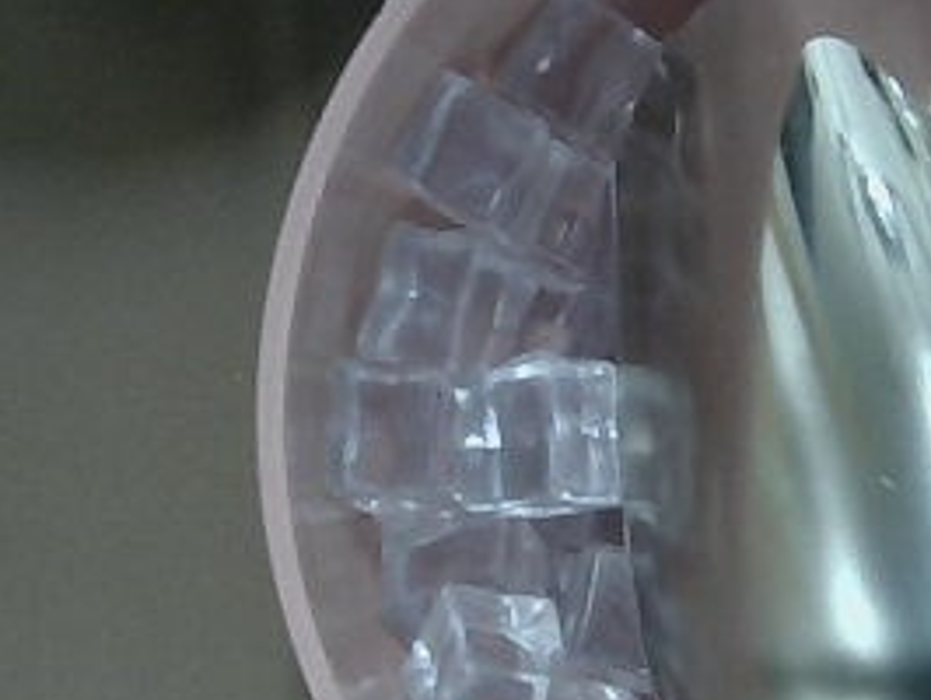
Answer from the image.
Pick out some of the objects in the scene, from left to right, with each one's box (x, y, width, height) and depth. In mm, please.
clear ice cube: [329, 360, 133, 154]; 262 mm
clear ice cube: [357, 224, 217, 147]; 269 mm
clear ice cube: [382, 514, 171, 123]; 264 mm
clear ice cube: [458, 354, 165, 164]; 264 mm
clear ice cube: [556, 546, 95, 144]; 262 mm

